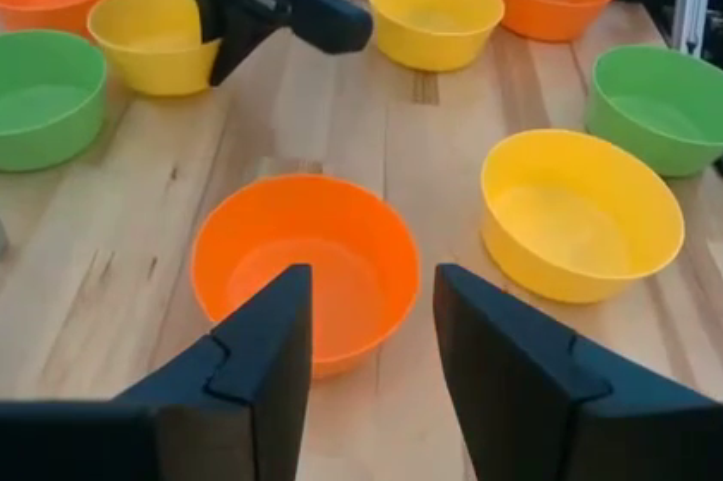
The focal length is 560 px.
1. Suppose the right side of the image were blacked out. Would the yellow bowl near (x=155, y=36) be hidden? Format: JSON
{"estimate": "no"}
2. With col = 1 - int(2 * x / width), which index would the yellow bowl near (x=155, y=36) get, column 1 or column 0? Format: JSON
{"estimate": "column 1"}
